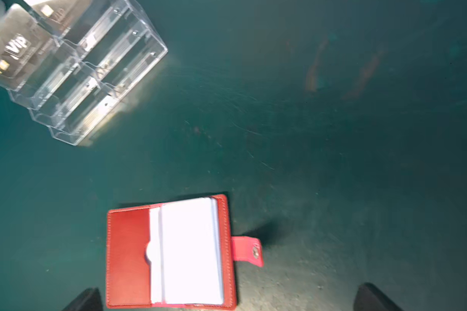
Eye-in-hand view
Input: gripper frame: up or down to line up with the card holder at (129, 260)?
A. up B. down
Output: B.
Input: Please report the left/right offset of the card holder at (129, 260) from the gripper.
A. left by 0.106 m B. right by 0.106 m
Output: A.
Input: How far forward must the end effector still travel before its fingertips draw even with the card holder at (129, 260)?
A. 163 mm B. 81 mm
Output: A.
